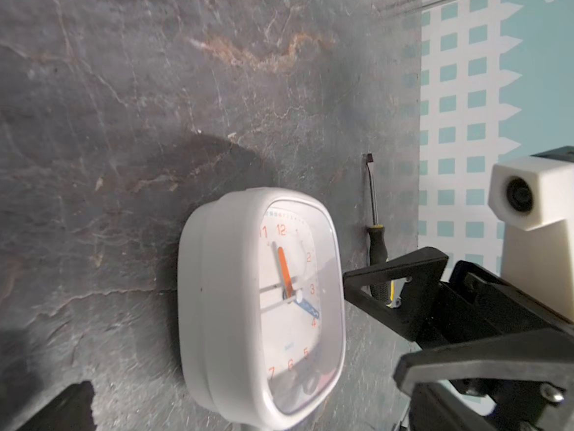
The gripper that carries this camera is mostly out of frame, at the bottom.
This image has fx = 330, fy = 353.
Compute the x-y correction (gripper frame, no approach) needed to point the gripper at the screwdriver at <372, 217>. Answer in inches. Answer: 5.5 in to the right, then 3.1 in down.
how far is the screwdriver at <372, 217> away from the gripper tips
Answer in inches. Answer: 12.2 in.
